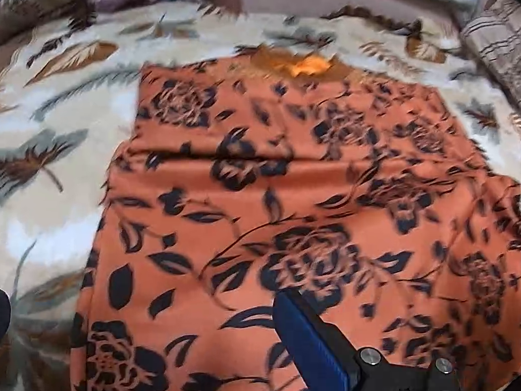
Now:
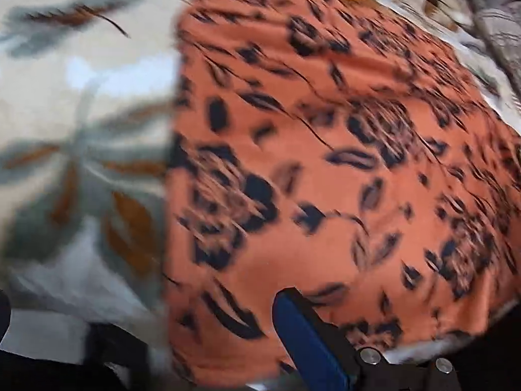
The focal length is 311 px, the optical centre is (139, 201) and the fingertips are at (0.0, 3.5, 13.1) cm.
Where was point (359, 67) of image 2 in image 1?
[302, 183]
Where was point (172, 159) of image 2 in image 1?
[75, 335]
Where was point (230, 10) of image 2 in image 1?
[159, 147]
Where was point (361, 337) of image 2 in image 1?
out of view
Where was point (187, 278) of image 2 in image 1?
out of view
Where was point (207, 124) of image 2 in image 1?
[108, 300]
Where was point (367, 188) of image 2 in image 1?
[277, 346]
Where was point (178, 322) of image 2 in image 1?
out of view
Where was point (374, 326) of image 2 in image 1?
out of view
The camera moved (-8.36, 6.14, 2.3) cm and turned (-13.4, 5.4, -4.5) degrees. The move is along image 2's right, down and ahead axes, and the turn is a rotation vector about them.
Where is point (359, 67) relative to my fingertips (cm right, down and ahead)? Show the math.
Match in image 1: (302, 183)
Lens distortion: too large to triangulate
Depth ≈ 20.5 cm
Right of the camera ≈ 19.5 cm
Down from the camera ≈ -11.8 cm
From the fingertips = (right, down, depth) − fingertips = (19.5, -11.8, 20.5) − (0.0, 3.5, 13.1) = (19.5, -15.3, 7.4) cm
Between the fingers? no
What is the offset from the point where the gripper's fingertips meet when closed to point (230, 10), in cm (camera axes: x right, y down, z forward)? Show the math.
Match in image 1: (159, 147)
Lens distortion: too large to triangulate
Depth ≈ 22.9 cm
Right of the camera ≈ 8.1 cm
Down from the camera ≈ -16.9 cm
From the fingertips = (right, down, depth) − fingertips = (8.1, -16.9, 22.9) − (0.0, 3.5, 13.1) = (8.1, -20.4, 9.8) cm
Between the fingers? no
